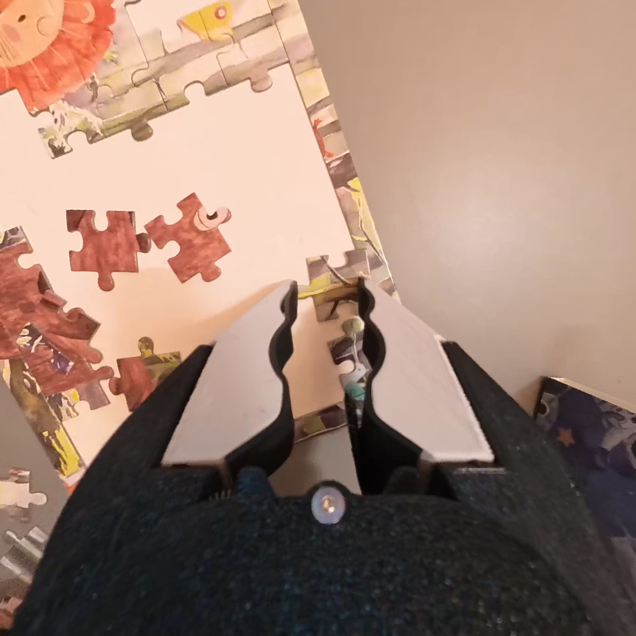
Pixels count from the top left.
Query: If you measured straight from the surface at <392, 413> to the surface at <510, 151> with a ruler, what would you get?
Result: 150 mm.
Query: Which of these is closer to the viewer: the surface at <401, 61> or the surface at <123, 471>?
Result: The surface at <123, 471>.
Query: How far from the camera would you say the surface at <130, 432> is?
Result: 71 mm.
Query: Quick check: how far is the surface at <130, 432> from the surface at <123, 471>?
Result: 10 mm.
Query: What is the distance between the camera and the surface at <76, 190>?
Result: 156 mm.
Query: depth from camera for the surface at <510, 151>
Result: 143 mm.
